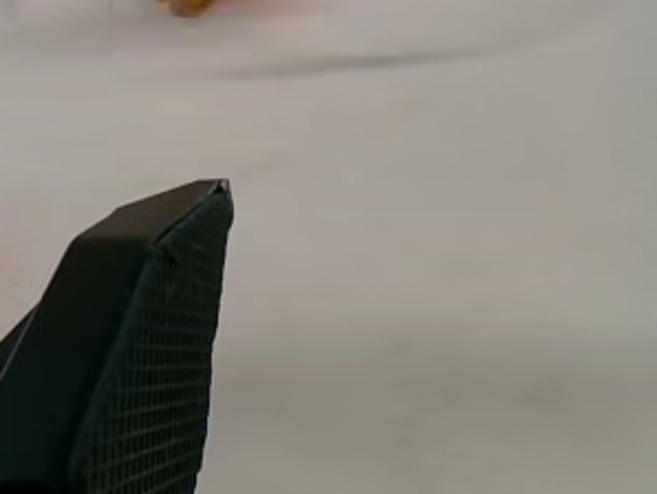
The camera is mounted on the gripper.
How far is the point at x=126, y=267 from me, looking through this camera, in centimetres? 7.5 cm.
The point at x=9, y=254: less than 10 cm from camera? no
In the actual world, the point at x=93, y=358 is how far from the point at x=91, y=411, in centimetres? About 0.4 cm, straight-line.
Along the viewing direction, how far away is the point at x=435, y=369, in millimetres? I'd say 199 mm.
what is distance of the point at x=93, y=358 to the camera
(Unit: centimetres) Somewhere near 6.7 cm.
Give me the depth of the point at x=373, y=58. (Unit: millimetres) Maybe 334 mm.
